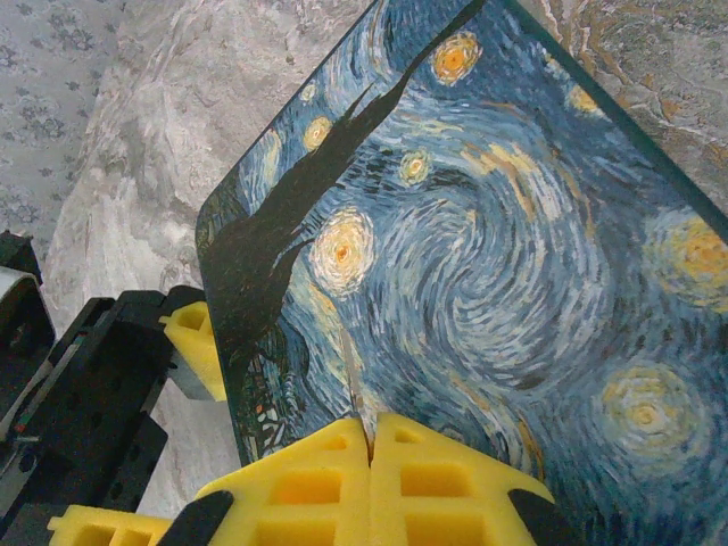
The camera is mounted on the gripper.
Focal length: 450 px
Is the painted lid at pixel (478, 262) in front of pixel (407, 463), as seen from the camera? No
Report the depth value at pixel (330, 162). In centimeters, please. 12.8 cm
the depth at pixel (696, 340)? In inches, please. 2.7 in
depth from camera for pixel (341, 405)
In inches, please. 4.4 in
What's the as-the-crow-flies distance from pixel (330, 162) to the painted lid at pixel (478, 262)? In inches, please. 2.2 in
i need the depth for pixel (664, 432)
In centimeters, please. 6.8 cm
